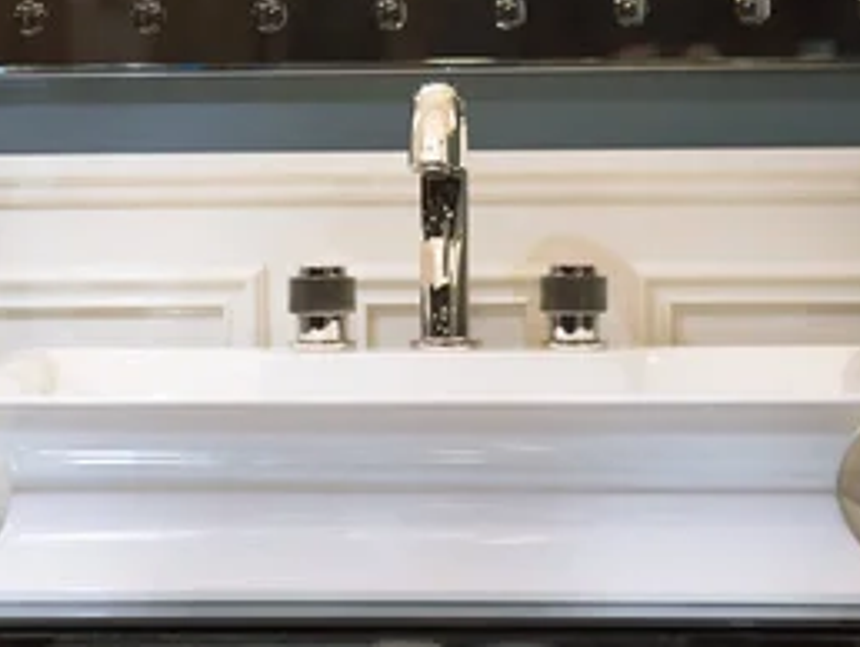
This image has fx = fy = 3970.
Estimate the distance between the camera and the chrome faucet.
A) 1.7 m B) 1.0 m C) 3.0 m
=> C
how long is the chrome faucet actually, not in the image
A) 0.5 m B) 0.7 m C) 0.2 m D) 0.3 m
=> C
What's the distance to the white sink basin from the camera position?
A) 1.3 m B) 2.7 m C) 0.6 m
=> B
